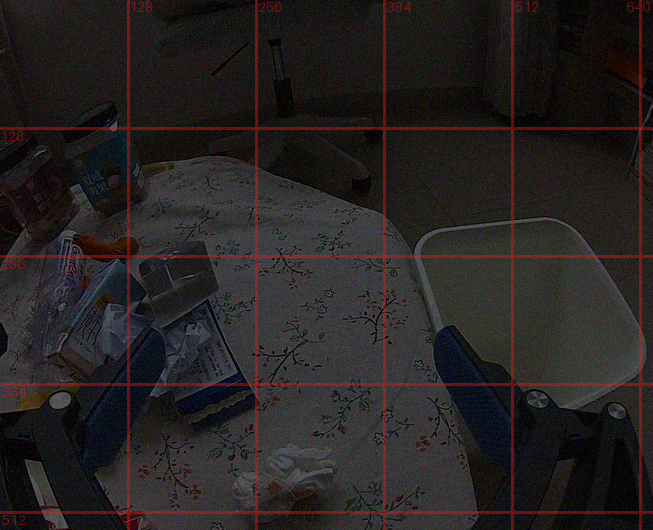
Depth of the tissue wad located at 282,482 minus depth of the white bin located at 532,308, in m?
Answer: about -0.251 meters
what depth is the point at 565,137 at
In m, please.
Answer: about 1.070 meters
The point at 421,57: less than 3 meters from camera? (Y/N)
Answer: Y
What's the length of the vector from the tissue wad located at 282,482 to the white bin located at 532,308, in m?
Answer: about 0.409 meters
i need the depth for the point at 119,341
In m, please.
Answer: about 0.195 meters
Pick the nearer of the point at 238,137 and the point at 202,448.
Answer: the point at 202,448
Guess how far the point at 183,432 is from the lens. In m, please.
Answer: about 0.211 meters
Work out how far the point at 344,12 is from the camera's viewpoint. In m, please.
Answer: about 0.500 meters
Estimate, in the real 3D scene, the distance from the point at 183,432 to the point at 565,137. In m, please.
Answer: about 1.578 meters
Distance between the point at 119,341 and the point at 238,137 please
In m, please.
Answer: about 0.910 meters
